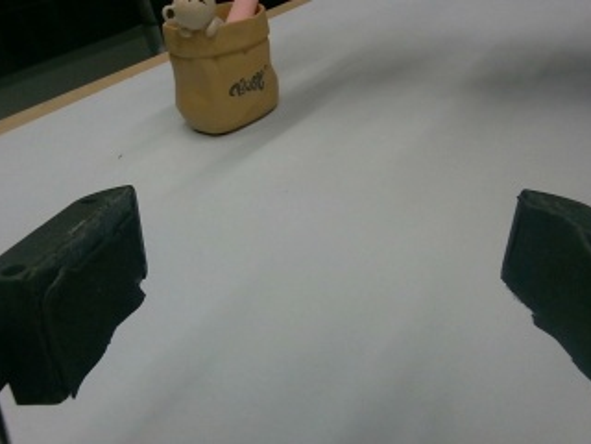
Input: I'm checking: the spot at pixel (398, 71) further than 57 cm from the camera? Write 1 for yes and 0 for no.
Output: 0
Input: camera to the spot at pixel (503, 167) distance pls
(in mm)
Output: 248 mm
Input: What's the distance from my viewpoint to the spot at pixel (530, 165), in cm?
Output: 24.6 cm
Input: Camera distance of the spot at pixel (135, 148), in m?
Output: 0.319 m
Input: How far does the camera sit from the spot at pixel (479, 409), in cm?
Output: 14.1 cm
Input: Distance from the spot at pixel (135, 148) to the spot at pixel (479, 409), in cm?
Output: 29.0 cm
